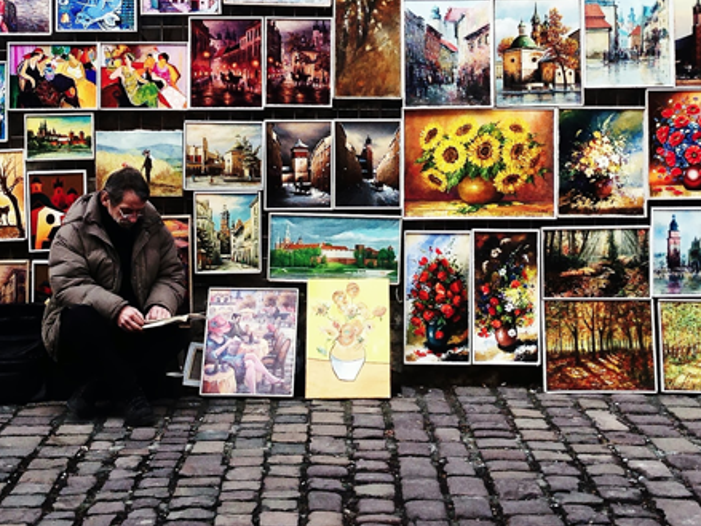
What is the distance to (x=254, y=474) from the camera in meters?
5.33

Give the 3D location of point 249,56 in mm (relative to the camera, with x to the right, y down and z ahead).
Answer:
(-606, -1245, 7018)

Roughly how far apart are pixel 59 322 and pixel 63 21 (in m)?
1.86

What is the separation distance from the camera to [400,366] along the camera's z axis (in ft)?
23.5

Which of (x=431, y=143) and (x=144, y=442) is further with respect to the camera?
(x=431, y=143)

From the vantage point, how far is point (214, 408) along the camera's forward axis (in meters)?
6.64

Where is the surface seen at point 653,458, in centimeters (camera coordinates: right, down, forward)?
(147, 94, 558)

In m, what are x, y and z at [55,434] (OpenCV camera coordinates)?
(-1.52, 0.88, 6.05)

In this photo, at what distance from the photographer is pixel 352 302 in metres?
7.06

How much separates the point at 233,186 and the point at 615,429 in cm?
268

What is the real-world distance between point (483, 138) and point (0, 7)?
301 centimetres

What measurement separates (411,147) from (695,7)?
1.92 m

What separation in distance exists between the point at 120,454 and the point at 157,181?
6.55ft

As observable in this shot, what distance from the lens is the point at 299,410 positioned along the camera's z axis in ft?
21.7

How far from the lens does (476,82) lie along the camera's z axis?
700cm

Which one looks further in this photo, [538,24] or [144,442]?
[538,24]

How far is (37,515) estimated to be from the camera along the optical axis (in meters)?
4.78

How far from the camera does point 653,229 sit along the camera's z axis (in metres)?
7.04

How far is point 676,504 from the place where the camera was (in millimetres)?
4877

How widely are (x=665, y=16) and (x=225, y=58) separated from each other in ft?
8.76
